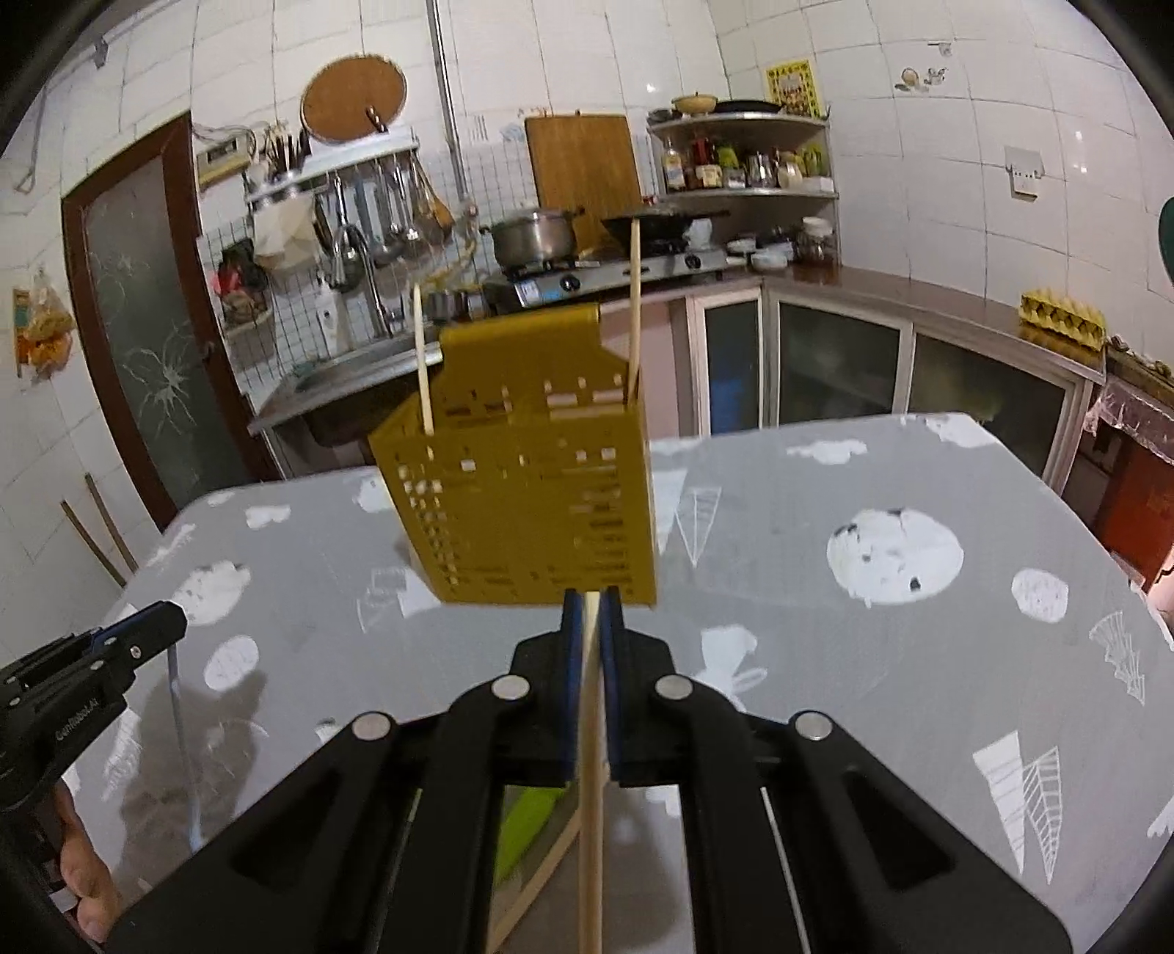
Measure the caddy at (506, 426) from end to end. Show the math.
Real size ≈ 18.6 cm
Opposite edges: (494, 319), (527, 606)
Size in pixels = sqrt((527 - 494)^2 + (606 - 319)^2) = 289 px
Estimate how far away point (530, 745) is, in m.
0.06
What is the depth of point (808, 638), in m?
0.23
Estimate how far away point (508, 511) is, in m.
0.25
